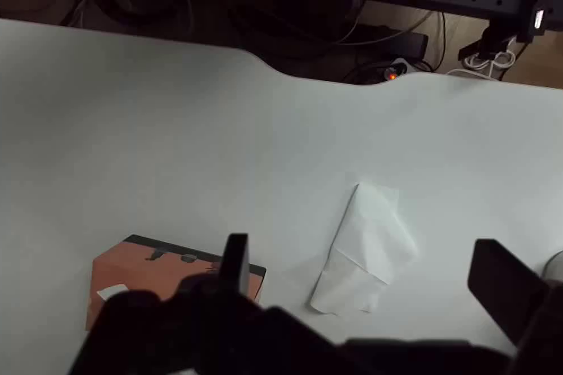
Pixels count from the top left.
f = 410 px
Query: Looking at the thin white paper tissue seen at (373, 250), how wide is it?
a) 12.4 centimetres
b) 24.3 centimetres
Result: a
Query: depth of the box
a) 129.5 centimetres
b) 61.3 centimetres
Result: b
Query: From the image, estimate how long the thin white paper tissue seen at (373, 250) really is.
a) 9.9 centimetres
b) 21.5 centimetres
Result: b
